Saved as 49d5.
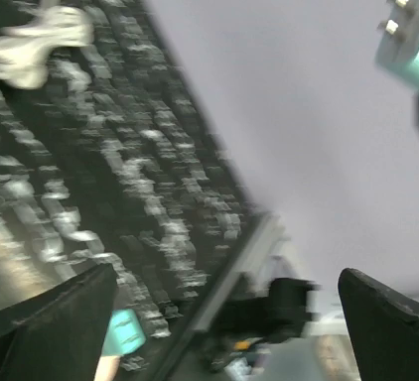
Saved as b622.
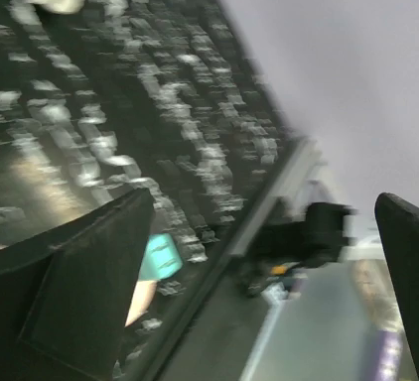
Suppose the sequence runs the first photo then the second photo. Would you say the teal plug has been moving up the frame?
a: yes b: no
a: yes

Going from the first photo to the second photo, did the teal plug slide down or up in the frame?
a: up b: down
a: up

